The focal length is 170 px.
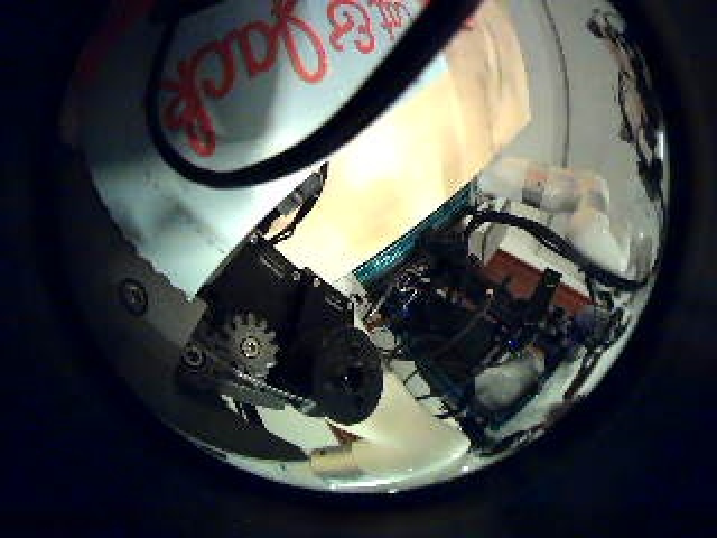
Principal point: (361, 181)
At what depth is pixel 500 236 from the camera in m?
1.073

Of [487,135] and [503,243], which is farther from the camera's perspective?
[503,243]

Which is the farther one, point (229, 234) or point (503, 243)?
point (503, 243)

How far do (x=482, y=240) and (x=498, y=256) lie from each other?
481mm

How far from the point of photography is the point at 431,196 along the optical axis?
0.227 m

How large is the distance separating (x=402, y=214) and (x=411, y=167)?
0.198 feet

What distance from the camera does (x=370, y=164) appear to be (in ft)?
0.557

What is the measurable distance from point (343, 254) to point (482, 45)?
1.370ft

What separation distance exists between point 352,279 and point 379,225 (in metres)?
0.128

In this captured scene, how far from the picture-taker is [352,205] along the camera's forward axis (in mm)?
172

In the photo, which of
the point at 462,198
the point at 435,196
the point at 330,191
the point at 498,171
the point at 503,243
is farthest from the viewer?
the point at 503,243

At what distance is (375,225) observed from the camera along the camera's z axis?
0.193 metres

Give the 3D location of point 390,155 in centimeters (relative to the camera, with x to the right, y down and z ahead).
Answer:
(3.2, -2.7, 17.8)

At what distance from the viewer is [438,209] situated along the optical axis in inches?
12.60

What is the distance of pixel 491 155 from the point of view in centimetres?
29.5

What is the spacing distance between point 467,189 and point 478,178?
0.121ft

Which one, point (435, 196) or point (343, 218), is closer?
point (343, 218)

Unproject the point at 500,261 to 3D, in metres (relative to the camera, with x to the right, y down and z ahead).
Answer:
(1.155, 0.658, 1.059)

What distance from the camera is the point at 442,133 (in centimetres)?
20.7

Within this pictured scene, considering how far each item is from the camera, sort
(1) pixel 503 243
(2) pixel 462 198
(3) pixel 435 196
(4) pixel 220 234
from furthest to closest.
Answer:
(1) pixel 503 243, (2) pixel 462 198, (3) pixel 435 196, (4) pixel 220 234

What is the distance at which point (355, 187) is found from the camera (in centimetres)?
16.8

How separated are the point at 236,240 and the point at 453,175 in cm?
27.2

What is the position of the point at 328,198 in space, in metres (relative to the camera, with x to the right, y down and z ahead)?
(-0.031, 0.016, 0.158)
